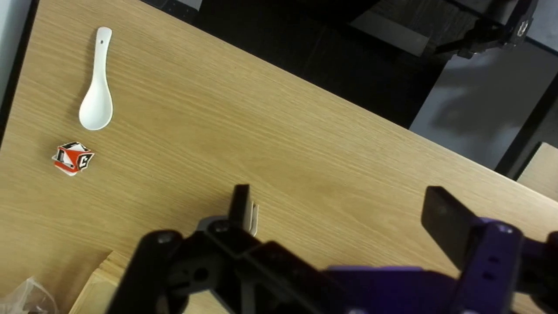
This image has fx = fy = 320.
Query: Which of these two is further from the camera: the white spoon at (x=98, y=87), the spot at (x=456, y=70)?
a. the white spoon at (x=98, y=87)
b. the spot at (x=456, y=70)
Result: b
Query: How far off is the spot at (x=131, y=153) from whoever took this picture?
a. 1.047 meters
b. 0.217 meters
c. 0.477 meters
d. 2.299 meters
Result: c
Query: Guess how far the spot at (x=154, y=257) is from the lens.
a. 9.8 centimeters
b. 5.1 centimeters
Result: a
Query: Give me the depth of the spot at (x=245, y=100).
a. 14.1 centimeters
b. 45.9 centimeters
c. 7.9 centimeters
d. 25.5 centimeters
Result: b
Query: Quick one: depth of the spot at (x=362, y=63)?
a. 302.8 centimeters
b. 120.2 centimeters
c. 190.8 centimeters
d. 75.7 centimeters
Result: b
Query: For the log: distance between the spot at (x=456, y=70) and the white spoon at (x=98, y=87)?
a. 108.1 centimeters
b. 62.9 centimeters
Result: a
